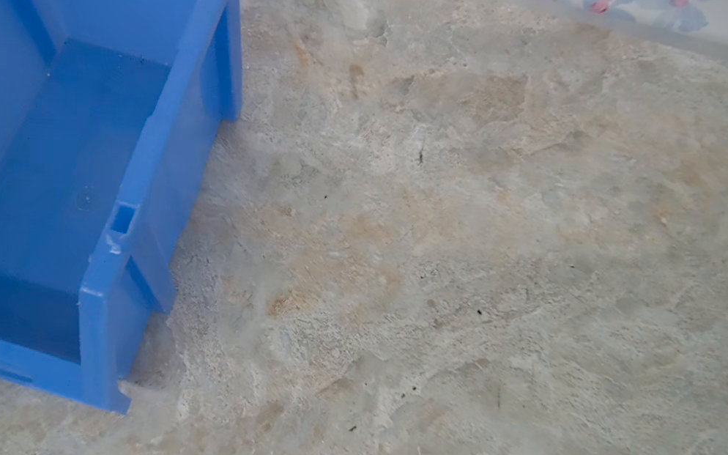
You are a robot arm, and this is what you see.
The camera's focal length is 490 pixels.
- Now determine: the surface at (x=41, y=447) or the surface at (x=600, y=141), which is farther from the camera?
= surface at (x=600, y=141)
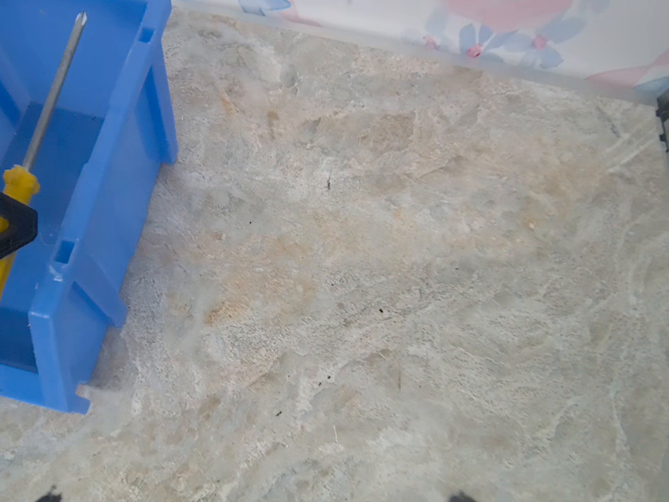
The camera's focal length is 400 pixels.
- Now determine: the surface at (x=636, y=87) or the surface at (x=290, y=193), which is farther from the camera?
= surface at (x=636, y=87)
